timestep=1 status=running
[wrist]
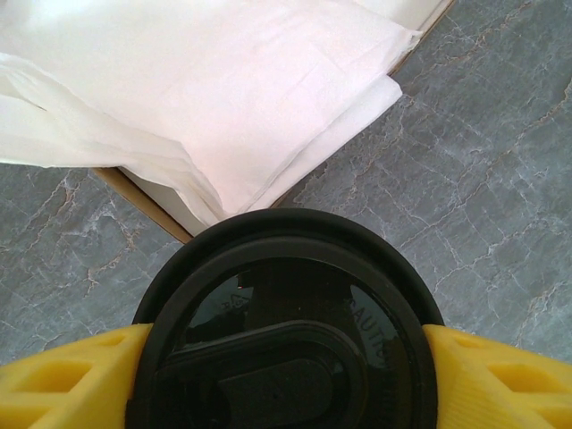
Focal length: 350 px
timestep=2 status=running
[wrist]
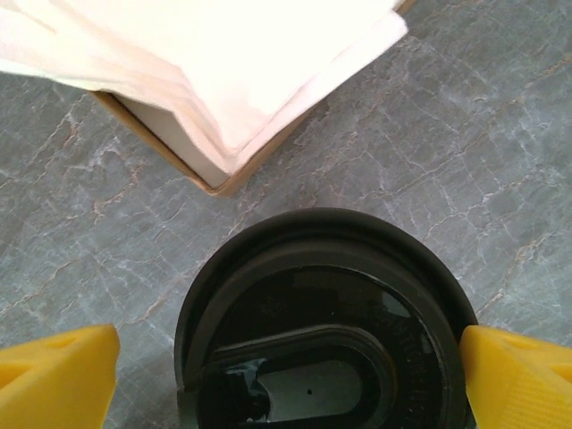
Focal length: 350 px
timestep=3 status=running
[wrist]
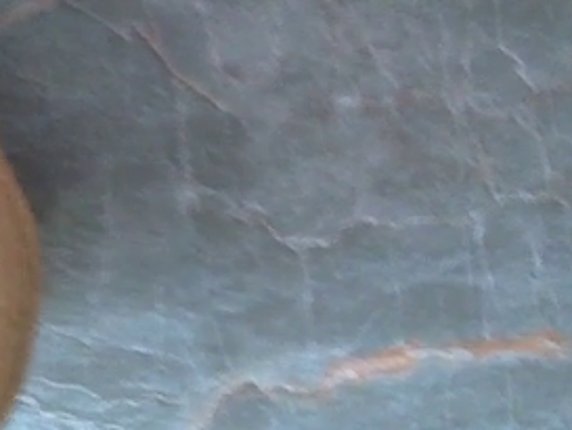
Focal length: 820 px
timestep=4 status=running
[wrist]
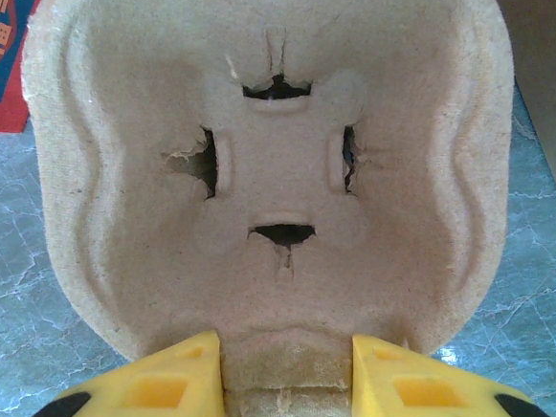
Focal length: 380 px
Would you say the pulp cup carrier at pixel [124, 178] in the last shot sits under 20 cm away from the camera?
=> Yes
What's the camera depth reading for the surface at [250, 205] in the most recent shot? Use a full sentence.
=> By my estimate, the surface at [250, 205] in the most recent shot is 12.4 cm from the camera.
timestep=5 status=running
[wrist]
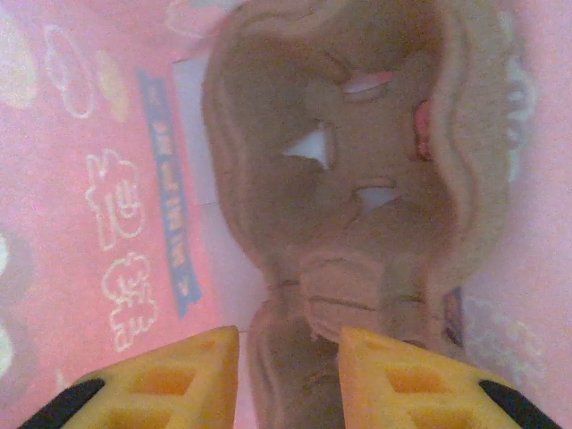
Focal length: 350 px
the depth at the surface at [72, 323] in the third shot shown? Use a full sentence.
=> The distance from the camera to the surface at [72, 323] in the third shot shown is 17.2 cm.
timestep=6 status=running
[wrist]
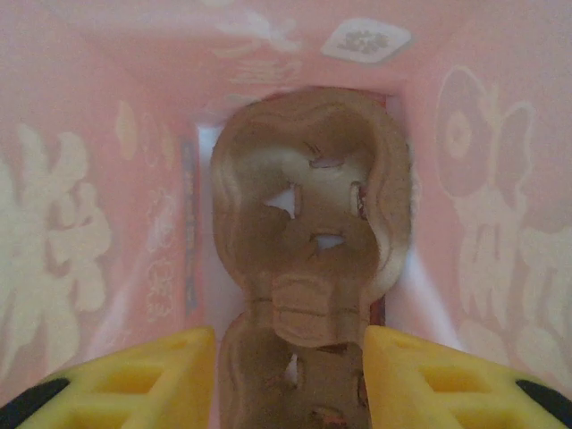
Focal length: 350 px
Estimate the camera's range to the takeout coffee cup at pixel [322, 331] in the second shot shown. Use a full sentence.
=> The photo places the takeout coffee cup at pixel [322, 331] in the second shot shown at a depth of 9.8 cm.
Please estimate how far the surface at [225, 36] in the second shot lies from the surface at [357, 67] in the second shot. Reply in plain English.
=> Straight-line distance, the surface at [225, 36] in the second shot to the surface at [357, 67] in the second shot: 6.4 cm.
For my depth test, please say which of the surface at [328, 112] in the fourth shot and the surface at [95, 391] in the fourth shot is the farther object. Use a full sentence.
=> For the surface at [328, 112] in the fourth shot versus the surface at [95, 391] in the fourth shot, the deeper object is the surface at [328, 112] in the fourth shot.
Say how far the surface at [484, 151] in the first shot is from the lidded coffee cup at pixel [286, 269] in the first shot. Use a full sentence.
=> The vector from the surface at [484, 151] in the first shot to the lidded coffee cup at pixel [286, 269] in the first shot has a length of 18.2 cm.
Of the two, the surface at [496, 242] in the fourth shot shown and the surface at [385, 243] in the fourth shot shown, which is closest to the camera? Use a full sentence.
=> Between the surface at [496, 242] in the fourth shot shown and the surface at [385, 243] in the fourth shot shown, the one that comes first in depth is the surface at [496, 242] in the fourth shot shown.
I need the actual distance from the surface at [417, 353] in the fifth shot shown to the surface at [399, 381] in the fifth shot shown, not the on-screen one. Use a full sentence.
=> The surface at [417, 353] in the fifth shot shown and the surface at [399, 381] in the fifth shot shown sit about 0.7 cm from each other.
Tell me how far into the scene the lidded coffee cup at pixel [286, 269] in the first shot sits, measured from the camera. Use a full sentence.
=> From the lens, the lidded coffee cup at pixel [286, 269] in the first shot is about 8.4 cm away.
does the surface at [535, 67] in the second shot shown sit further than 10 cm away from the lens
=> Yes
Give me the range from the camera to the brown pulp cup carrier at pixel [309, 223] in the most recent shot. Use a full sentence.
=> The estimated depth of the brown pulp cup carrier at pixel [309, 223] in the most recent shot from the camera is 20.6 cm.
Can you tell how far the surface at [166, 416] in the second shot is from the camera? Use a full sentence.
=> The camera sees the surface at [166, 416] in the second shot at a depth of 21.5 cm.
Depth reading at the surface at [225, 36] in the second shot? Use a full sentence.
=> In camera coordinates, the surface at [225, 36] in the second shot has a depth of 16.3 cm.
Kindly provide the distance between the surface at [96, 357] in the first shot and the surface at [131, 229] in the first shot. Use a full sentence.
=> The real-world distance between the surface at [96, 357] in the first shot and the surface at [131, 229] in the first shot is approximately 14.7 cm.
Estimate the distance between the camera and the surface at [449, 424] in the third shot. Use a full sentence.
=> The camera is separated from the surface at [449, 424] in the third shot by 18.4 cm.
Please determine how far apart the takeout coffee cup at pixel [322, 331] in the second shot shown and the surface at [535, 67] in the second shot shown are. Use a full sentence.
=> The 3D distance between the takeout coffee cup at pixel [322, 331] in the second shot shown and the surface at [535, 67] in the second shot shown comes to 21.3 cm.
